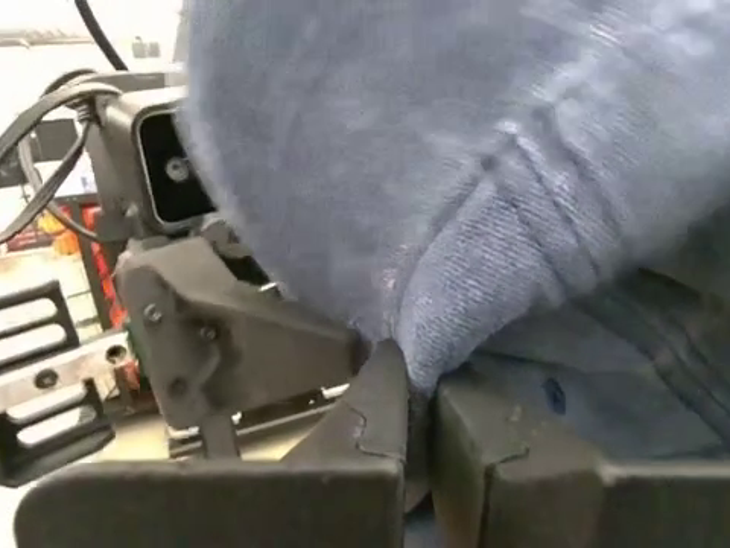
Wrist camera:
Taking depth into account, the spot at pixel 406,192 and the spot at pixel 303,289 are 46 millimetres apart.
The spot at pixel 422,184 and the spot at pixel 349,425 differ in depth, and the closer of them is the spot at pixel 349,425.
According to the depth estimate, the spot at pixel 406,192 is 97 millimetres from the camera.
